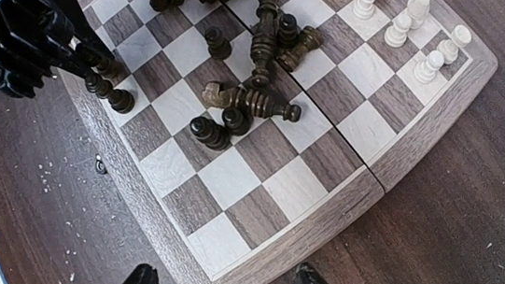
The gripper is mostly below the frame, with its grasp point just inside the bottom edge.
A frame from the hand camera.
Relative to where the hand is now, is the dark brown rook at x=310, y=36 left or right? Confirmed: right.
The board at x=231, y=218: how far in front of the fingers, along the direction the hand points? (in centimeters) 8 centimeters forward.
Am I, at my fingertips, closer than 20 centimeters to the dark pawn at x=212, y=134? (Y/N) Y
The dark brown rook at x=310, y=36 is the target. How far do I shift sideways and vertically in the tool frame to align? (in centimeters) You'd move 6 centimeters right and 5 centimeters up.
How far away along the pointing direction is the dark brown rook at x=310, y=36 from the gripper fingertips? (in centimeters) Approx. 14 centimeters.
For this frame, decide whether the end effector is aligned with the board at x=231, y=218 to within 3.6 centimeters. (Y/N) N
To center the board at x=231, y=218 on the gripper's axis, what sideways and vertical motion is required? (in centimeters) You'd move 1 centimeter right and 5 centimeters down.
